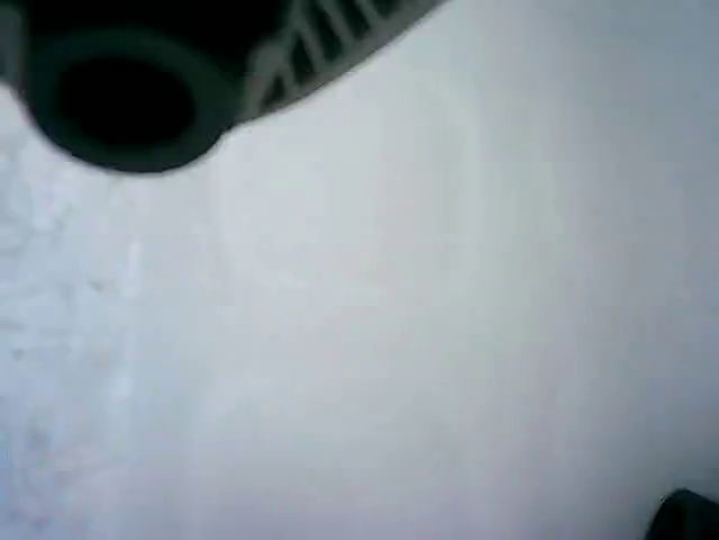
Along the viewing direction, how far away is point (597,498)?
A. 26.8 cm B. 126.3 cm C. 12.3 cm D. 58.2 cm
A

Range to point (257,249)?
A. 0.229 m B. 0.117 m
A

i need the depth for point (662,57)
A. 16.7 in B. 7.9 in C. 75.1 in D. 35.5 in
B

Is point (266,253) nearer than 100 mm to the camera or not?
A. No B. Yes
A

